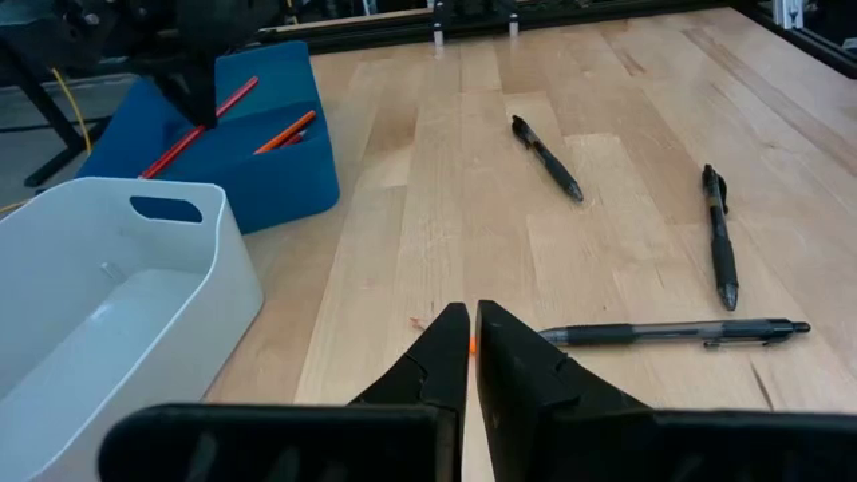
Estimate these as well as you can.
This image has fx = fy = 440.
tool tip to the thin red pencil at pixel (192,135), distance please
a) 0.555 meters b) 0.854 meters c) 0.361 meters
c) 0.361 meters
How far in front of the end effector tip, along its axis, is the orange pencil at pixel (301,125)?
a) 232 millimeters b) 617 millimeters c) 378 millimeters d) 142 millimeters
c) 378 millimeters
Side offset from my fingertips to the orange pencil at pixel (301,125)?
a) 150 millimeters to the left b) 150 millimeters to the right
a) 150 millimeters to the left
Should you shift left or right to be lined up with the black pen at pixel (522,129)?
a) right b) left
a) right
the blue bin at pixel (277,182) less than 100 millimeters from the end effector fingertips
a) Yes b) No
b) No
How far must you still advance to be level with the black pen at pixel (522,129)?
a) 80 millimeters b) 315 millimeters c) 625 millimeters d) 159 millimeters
b) 315 millimeters
